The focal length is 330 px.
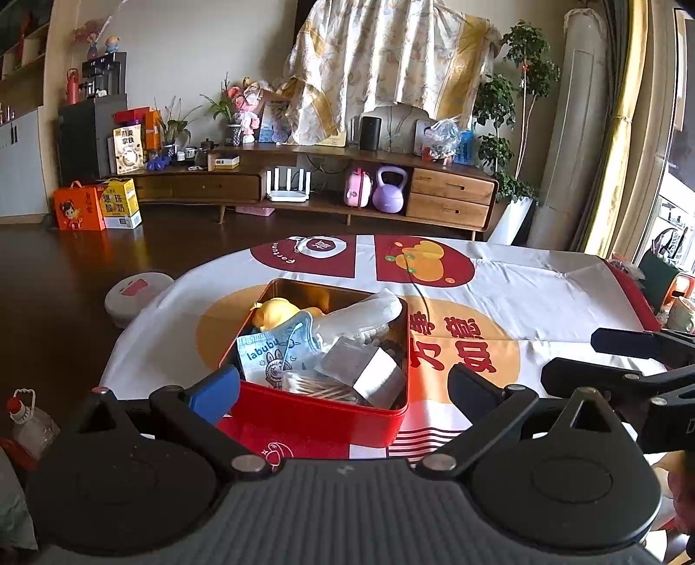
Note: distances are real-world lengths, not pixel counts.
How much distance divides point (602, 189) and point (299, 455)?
2.00 m

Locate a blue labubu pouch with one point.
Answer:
(272,354)

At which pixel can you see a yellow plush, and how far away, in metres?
(276, 314), 0.357 metres

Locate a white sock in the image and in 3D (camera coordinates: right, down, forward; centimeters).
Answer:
(363, 315), at (2.1, 2.9, 35.9)

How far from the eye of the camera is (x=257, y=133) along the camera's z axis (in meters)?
1.84

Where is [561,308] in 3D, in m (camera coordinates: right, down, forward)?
(0.439, 0.038, 0.551)

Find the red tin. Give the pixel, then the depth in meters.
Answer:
[322, 407], 0.270 meters

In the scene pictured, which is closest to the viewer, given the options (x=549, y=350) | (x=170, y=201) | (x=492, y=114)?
(x=549, y=350)

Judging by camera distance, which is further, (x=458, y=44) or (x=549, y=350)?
(x=458, y=44)

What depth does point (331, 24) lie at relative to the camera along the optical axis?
1425 millimetres

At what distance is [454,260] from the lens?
66.7 centimetres

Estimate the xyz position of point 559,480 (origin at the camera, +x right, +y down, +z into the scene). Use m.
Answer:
(0.043, 0.038, 0.046)

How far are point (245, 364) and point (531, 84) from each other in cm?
208.2

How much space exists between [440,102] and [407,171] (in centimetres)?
50.9

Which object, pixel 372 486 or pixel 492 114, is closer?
pixel 372 486

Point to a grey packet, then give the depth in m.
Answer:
[361, 367], 0.302 m

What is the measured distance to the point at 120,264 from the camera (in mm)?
1436

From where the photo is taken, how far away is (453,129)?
5.395 feet

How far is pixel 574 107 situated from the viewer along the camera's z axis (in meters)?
1.34

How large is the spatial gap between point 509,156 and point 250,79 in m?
1.66

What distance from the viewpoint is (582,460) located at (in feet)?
0.16

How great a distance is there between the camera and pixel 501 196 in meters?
1.69
